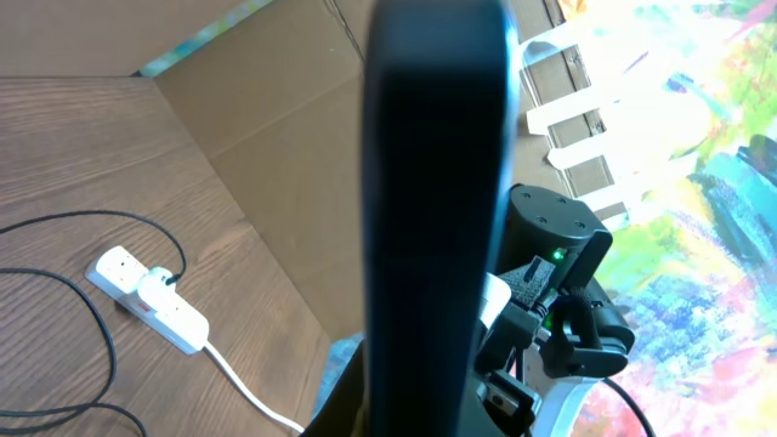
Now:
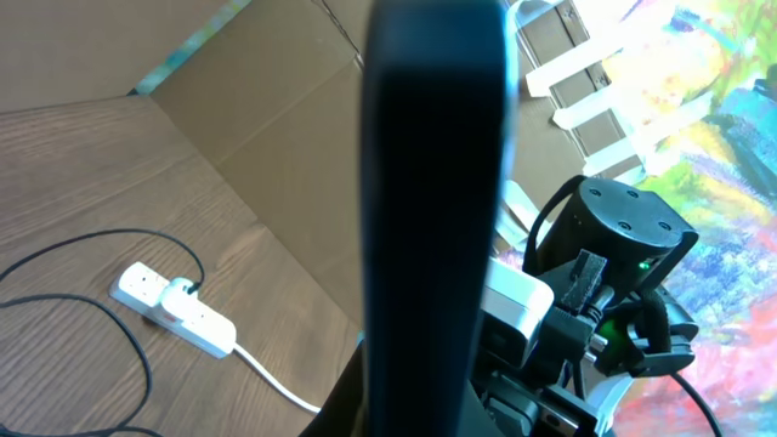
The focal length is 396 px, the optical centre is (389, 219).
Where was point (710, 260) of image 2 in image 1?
[681, 312]
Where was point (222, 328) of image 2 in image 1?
[196, 323]
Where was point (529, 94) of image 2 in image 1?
[528, 130]
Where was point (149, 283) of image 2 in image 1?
[128, 269]
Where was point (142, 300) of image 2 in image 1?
[118, 285]
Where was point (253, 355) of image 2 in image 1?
[222, 354]
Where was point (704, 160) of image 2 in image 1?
[685, 216]
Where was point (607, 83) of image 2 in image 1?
[602, 130]
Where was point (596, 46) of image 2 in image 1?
[595, 94]
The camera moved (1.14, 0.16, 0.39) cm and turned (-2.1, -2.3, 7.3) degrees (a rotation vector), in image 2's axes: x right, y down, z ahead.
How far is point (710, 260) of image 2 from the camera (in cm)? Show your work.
In image 1: (681, 312)
Lens distortion: small
Without the rotation = (681, 312) rotated by (2.1, 2.3, -7.3) degrees = (713, 260)
Shift in x = 713 − 710 = 3 px, too small to triangulate
Depth ≈ 103.9 cm
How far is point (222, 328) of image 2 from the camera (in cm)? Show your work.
In image 1: (196, 323)
Lens distortion: small
Without the rotation = (196, 323) rotated by (2.1, 2.3, -7.3) degrees = (230, 328)
Shift in x = 230 − 222 = 8 px, too small to triangulate
Depth ≈ 66.0 cm
